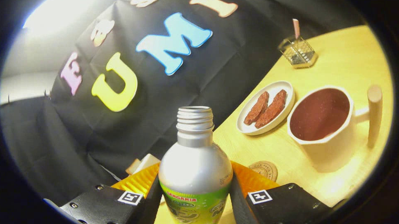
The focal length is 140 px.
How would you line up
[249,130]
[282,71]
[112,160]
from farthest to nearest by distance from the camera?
[112,160] → [282,71] → [249,130]

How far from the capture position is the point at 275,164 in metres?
0.19

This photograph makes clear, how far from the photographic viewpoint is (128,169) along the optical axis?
390 mm

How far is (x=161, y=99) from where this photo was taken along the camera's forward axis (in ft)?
2.06

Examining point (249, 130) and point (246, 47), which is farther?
point (246, 47)

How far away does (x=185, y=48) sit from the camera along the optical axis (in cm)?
58.4

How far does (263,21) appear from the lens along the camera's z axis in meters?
0.54

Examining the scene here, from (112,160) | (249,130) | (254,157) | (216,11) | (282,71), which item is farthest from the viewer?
(112,160)

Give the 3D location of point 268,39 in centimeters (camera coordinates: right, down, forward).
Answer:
(37.7, -44.8, 56.4)

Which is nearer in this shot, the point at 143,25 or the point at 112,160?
the point at 143,25

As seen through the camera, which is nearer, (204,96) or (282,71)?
(282,71)

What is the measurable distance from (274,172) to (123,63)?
31.29 inches

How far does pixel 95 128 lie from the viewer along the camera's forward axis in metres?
0.66

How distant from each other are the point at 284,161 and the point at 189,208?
0.17 metres

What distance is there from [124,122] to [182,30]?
25.04 inches

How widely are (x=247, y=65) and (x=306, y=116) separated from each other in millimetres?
554

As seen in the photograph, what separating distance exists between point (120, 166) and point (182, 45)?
0.90 m

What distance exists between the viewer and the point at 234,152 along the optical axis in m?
0.31

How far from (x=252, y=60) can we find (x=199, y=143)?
639 millimetres

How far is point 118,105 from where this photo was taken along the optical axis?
63.7 cm

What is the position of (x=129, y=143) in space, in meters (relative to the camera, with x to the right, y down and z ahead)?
(-0.393, 0.206, 0.674)

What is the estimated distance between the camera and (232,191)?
9.8 centimetres

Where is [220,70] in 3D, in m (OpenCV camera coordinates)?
(0.100, -0.220, 0.600)
